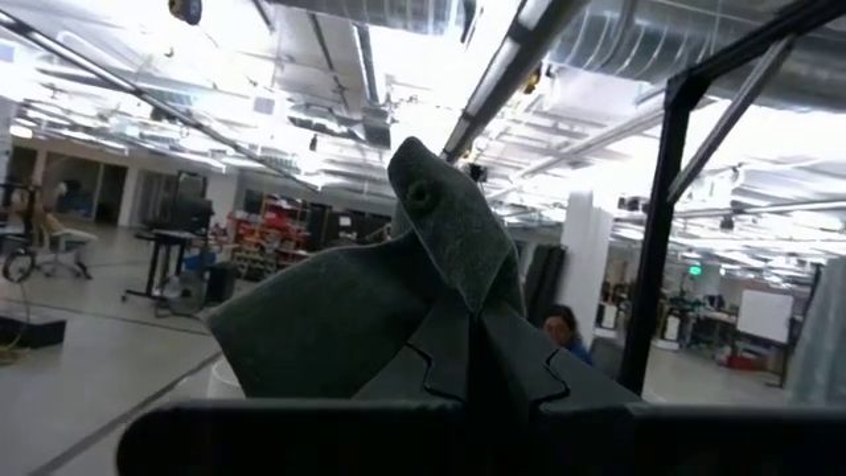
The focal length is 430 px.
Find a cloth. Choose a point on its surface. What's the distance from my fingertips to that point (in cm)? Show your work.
Where the fingertips would meet: at (465, 317), depth ≈ 11.0 cm
Cloth: at (309, 335), depth ≈ 11.1 cm
Forward = object depth - fingertip depth = 11.1 - 11.0 = 0.1 cm
Right of the fingertips ≈ -4.0 cm
Down from the fingertips ≈ 0.5 cm
Distance = √(forward² + right² + down²) = √(0.1² + (-4.0)² + 0.5²) = 4.0 cm
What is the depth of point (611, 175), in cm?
481.5
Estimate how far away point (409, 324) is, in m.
0.111
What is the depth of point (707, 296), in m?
5.317
